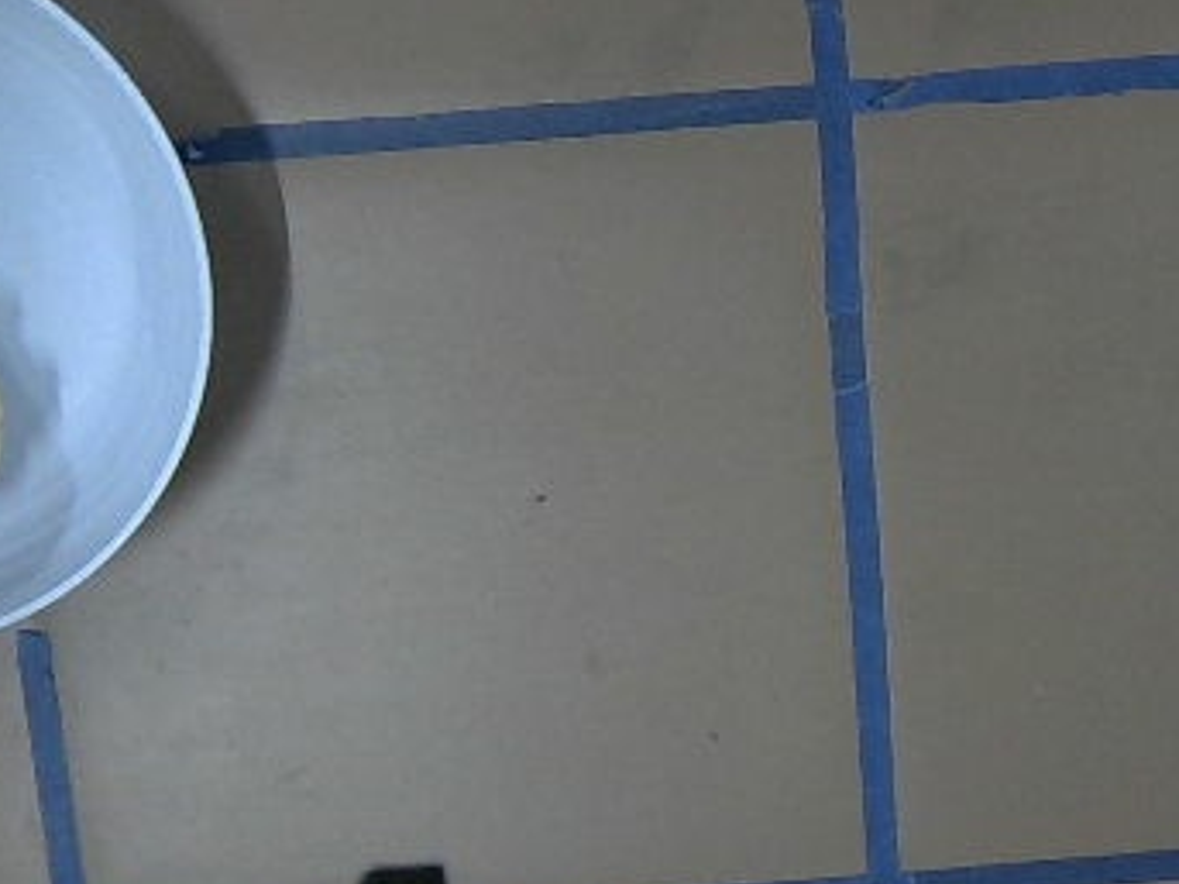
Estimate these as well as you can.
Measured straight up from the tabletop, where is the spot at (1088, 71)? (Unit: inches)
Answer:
0.0
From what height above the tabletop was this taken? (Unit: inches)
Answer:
18.0
